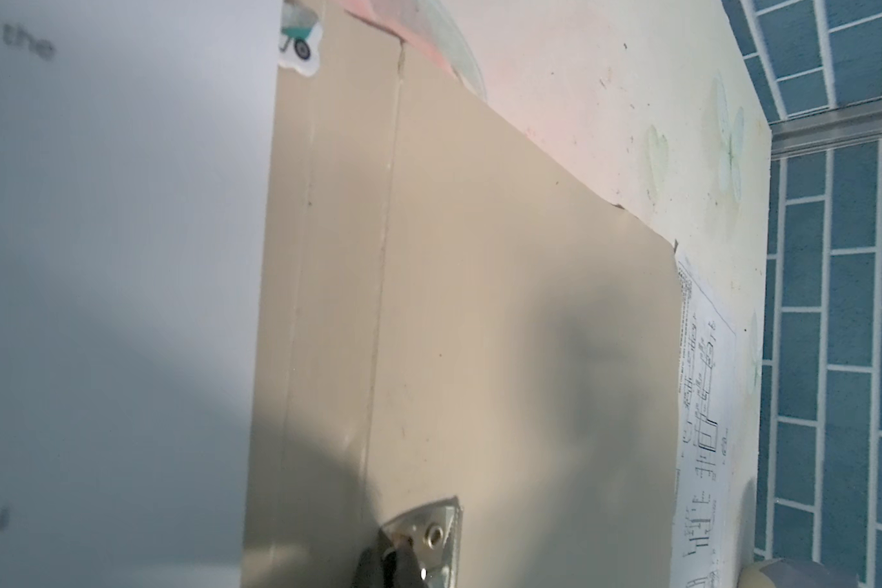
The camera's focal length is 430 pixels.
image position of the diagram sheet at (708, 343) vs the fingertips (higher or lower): higher
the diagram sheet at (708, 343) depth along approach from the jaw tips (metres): 0.21
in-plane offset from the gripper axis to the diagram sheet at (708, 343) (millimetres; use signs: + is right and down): (243, 73)
